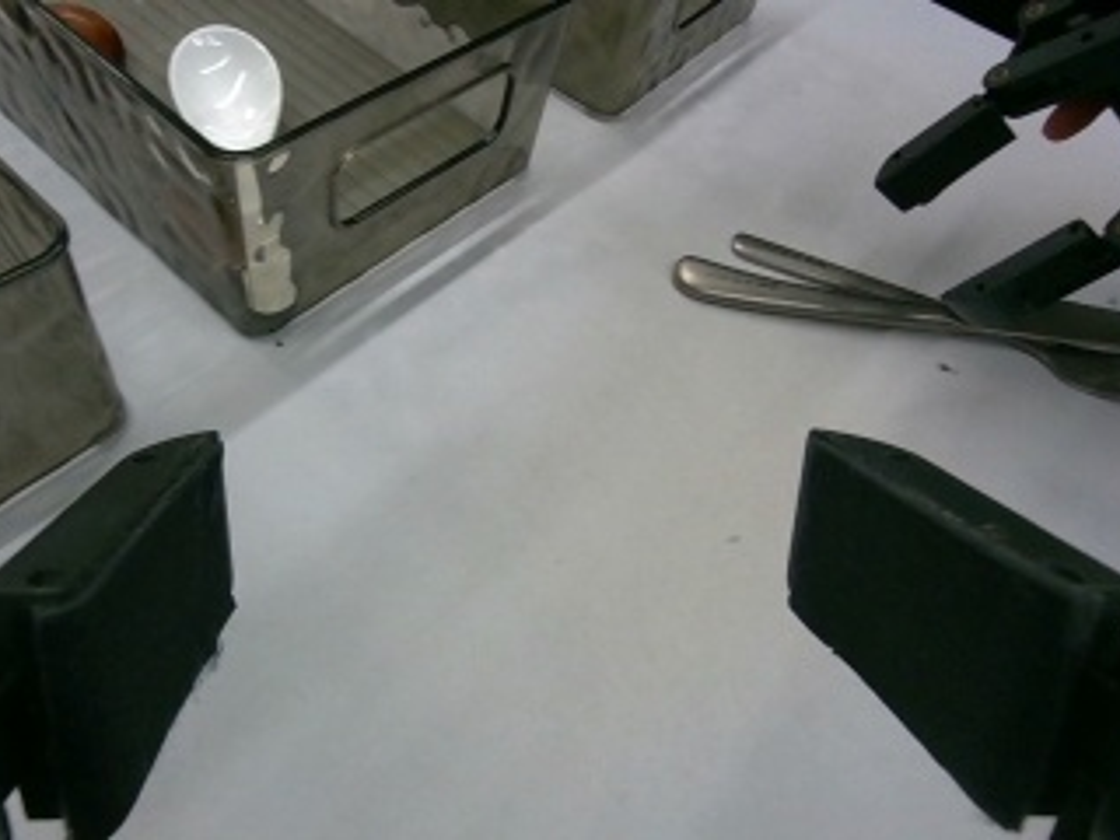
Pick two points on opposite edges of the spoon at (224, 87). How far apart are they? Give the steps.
Real size ≈ 4.3 cm
Opposite edges: (169, 87), (281, 87)
Size in pixels = 281 - 169 = 112 px
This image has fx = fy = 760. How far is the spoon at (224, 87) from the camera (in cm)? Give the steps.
Distance = focal length · real size / size in pixels = 760 · 4.3 / 112 = 29.2 cm
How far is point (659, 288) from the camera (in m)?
0.296
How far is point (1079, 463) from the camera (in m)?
0.276
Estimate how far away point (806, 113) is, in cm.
37.5
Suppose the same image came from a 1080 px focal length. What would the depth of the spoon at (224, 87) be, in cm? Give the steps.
Distance = focal length · real size / size in pixels = 1080 · 4.3 / 112 = 41.5 cm
